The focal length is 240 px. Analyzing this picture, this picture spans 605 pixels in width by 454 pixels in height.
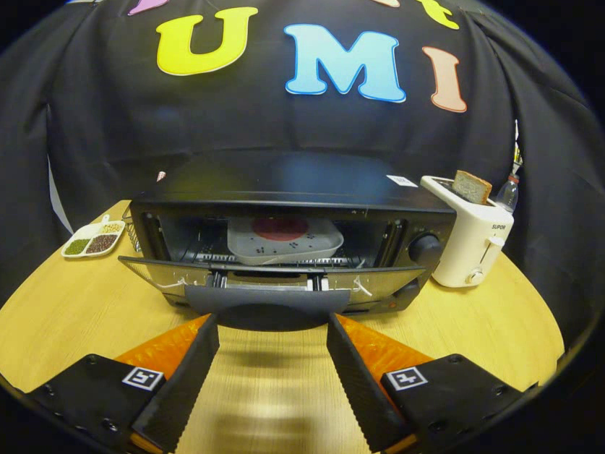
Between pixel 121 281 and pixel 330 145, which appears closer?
pixel 121 281

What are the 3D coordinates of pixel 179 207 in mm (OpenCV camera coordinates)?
(-100, -19, 174)

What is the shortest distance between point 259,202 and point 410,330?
0.880ft

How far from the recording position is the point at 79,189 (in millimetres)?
582

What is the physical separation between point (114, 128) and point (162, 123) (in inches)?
7.59

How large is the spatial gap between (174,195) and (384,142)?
649mm

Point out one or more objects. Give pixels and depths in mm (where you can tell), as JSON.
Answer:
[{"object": "round control knob", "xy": [425, 247], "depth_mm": 210}, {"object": "oven door", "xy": [272, 277]}, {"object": "white toaster", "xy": [468, 241], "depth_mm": 293}, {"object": "round wooden table", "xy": [48, 321]}, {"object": "white divided dish", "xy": [94, 240], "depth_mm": 345}, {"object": "toaster oven", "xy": [290, 249], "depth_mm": 281}]

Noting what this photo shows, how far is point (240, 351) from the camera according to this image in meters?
0.22

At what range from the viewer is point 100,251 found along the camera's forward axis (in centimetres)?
31.9

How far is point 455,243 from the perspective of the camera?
1.040 ft

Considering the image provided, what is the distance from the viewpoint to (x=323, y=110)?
597 mm

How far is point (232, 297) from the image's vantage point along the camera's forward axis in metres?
0.14

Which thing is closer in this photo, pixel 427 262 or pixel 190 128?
pixel 427 262

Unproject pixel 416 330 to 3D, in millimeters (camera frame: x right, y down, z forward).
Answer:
(159, 157, 266)

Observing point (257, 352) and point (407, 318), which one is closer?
point (257, 352)

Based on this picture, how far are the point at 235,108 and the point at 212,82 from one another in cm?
12.4

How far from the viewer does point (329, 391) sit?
186 millimetres

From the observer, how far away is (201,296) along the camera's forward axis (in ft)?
0.45
